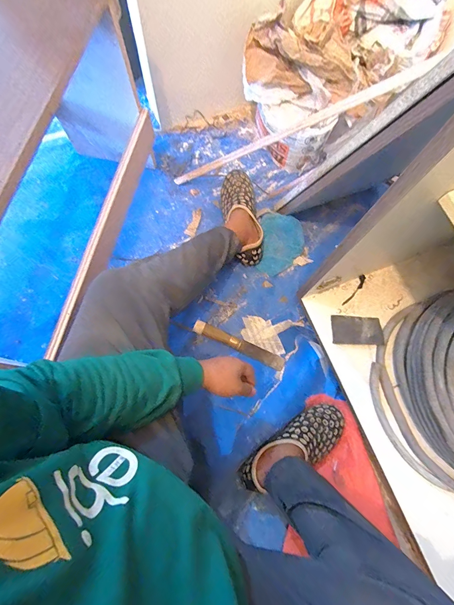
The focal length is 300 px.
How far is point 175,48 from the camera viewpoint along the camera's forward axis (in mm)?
792

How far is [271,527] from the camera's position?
681mm

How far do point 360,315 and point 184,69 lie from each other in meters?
0.838

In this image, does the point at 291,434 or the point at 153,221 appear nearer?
the point at 291,434

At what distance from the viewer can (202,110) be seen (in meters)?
0.954

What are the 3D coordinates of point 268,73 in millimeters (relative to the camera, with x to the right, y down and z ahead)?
(104, -570, 733)

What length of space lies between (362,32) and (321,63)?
0.156 metres

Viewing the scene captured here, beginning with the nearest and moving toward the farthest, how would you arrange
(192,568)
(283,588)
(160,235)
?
(192,568) < (283,588) < (160,235)

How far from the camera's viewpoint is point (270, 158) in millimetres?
938

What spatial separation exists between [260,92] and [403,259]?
56.4 cm

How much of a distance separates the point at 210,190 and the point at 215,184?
0.024 m

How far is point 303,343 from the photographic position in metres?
0.786

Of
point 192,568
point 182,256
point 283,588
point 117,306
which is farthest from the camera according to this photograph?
point 182,256

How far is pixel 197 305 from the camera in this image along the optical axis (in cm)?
81.9

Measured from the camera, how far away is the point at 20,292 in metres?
0.811

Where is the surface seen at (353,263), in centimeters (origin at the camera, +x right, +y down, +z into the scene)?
(30.5, -9.6, 71.8)

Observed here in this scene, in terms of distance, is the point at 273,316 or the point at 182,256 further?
the point at 273,316

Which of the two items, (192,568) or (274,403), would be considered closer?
(192,568)

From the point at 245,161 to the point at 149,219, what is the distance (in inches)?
14.08

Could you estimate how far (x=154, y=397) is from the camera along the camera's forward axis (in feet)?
1.407

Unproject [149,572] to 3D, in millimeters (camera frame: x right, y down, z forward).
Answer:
(-66, 228, 255)

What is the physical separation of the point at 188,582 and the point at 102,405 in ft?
0.678

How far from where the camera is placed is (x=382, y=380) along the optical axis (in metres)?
0.653
